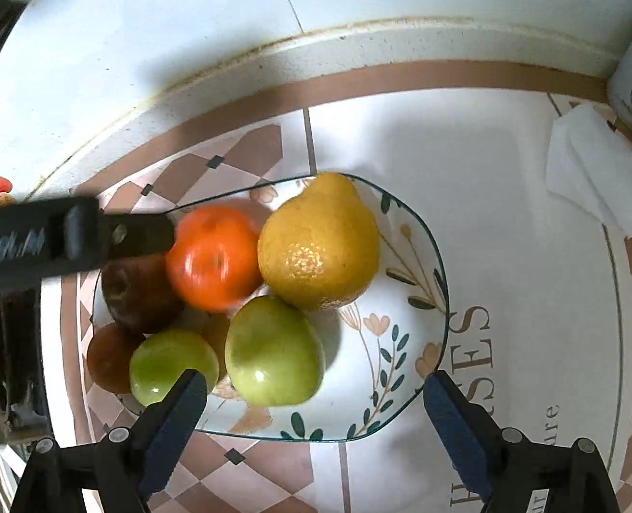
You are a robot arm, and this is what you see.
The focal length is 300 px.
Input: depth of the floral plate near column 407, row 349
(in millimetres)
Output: 155 millimetres
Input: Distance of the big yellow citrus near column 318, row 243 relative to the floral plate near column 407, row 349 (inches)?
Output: 3.2 inches
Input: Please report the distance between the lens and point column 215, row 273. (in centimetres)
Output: 15.6 centimetres
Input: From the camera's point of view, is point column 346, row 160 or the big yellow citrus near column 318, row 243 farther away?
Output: Point column 346, row 160
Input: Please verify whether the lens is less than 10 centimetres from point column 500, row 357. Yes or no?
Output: No
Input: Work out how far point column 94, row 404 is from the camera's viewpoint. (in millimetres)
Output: 225 millimetres
